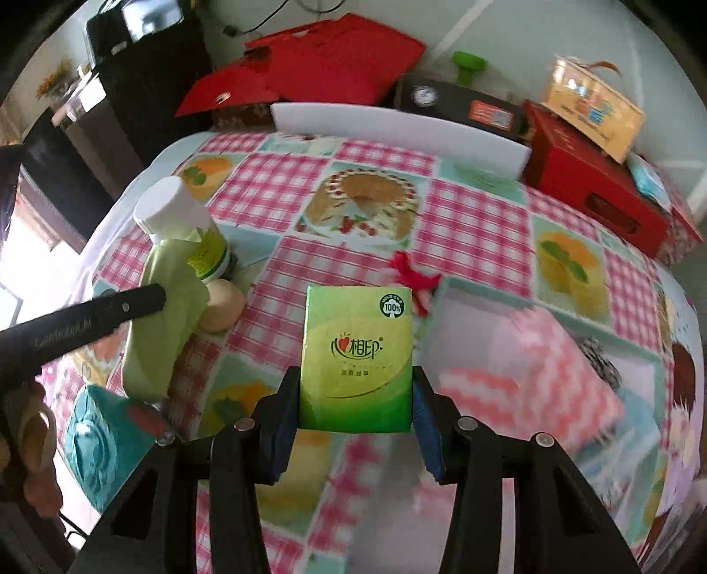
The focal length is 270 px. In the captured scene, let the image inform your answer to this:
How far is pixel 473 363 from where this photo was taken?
0.188 m

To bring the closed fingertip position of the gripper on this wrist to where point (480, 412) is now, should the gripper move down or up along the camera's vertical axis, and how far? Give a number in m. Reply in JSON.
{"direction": "down", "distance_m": 0.025}

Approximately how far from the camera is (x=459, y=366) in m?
0.188

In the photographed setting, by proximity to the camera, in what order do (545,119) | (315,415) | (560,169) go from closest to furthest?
(315,415) → (560,169) → (545,119)

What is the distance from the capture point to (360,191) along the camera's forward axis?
274 mm

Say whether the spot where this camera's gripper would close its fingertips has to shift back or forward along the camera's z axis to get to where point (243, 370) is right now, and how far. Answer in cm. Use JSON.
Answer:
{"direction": "forward", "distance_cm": 6.9}

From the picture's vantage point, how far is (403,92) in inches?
10.89

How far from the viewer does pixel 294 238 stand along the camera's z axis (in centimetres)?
25.3

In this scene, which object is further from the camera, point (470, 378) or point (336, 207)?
point (336, 207)

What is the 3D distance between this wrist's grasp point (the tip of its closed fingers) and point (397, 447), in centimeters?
7.9

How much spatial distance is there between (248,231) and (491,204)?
0.265 m

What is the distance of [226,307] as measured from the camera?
21.0cm

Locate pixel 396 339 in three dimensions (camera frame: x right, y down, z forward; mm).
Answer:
(17, 14, 102)

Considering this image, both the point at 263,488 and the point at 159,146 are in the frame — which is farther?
the point at 159,146

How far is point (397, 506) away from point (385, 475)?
26 mm

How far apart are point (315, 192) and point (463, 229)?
16.2cm

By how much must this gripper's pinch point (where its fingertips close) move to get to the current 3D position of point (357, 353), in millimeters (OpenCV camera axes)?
(1, -18, -27)

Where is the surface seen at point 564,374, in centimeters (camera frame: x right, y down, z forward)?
(11.6, 3.8, 11.1)

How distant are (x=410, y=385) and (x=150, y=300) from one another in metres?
0.160

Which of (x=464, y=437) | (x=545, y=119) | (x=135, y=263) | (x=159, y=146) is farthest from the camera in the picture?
(x=159, y=146)

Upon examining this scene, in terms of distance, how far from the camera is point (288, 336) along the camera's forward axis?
210 millimetres

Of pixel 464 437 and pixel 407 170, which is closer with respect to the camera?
pixel 464 437

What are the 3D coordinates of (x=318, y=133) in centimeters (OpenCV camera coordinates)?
(-5.4, -27.3, 37.1)

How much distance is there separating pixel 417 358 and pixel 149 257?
20.7 cm

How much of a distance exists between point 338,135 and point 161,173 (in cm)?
30.1

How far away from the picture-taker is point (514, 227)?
0.803ft

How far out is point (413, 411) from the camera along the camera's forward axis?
98 mm
